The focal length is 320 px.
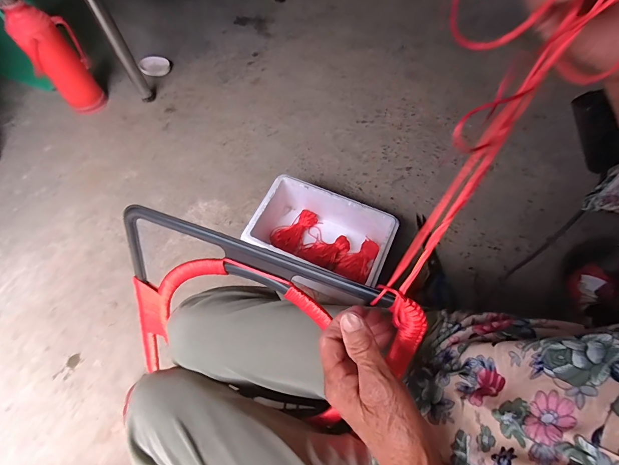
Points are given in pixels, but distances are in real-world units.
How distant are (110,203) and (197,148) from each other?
0.346 meters

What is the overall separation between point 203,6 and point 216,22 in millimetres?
83

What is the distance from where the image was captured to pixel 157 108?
48.44 inches

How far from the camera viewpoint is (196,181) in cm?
110.6

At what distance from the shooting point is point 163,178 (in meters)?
1.110

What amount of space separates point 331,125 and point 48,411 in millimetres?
1142

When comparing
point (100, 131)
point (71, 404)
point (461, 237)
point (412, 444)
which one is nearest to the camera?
point (412, 444)

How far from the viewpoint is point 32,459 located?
26.73 inches

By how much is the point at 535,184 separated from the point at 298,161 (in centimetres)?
76.5

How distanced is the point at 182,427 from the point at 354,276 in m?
0.592

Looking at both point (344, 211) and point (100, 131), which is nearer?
point (344, 211)

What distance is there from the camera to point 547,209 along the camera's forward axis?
98.2cm

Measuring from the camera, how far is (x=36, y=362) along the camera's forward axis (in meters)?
0.789

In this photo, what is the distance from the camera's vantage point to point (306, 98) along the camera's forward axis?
1297 mm

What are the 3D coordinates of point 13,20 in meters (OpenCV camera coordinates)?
(-0.878, -0.628, 0.951)

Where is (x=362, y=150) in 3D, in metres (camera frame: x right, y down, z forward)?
(0.186, -0.287, 1.114)

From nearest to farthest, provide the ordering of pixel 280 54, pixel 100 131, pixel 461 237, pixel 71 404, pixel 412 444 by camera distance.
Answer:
pixel 412 444 < pixel 71 404 < pixel 461 237 < pixel 100 131 < pixel 280 54

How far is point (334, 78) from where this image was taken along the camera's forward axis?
4.322ft

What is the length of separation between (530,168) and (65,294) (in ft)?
4.741

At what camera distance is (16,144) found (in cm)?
117.4

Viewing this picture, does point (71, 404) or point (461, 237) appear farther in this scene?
point (461, 237)

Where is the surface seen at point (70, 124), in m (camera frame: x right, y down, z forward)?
(-0.885, -0.399, 1.185)

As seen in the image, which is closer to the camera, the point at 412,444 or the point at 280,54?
the point at 412,444
